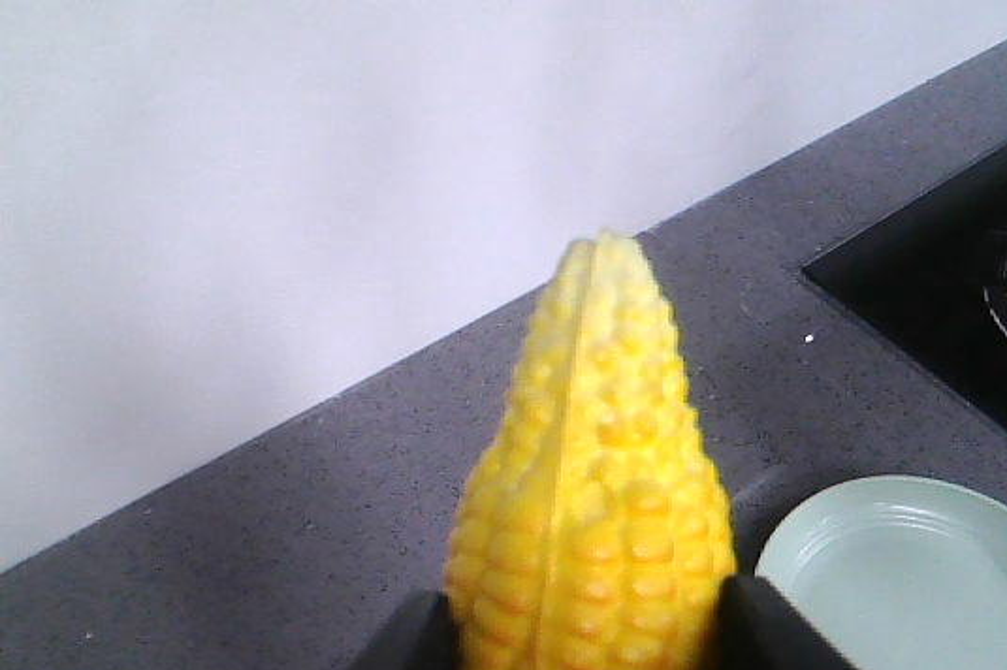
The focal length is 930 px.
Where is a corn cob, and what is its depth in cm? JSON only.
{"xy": [591, 535], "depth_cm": 10.2}
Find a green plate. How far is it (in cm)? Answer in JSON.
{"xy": [938, 591], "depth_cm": 52.5}
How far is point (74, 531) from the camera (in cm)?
52.2
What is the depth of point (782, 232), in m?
0.71
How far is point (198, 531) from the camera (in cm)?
52.8
